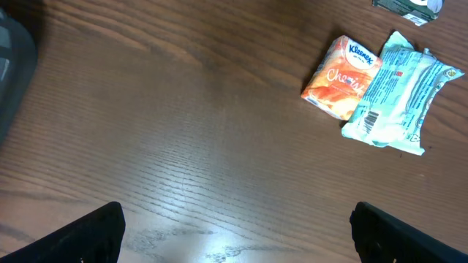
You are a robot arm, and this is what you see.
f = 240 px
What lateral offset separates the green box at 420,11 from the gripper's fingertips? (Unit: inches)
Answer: Should be 7.7 inches right.
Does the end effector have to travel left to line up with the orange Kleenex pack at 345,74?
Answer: No
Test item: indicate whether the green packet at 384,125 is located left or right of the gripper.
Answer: Easy: right.
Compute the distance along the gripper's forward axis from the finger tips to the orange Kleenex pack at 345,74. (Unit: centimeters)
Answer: Roughly 17.2 centimeters.
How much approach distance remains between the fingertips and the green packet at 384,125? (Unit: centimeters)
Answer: 15.6 centimeters along the approach axis.
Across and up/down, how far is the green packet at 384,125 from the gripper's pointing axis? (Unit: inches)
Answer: Go 6.2 inches right and 1.2 inches down.
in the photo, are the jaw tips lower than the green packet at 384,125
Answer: Yes.
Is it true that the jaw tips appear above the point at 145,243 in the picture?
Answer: Yes.
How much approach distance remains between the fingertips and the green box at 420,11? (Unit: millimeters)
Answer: 209 millimeters along the approach axis.
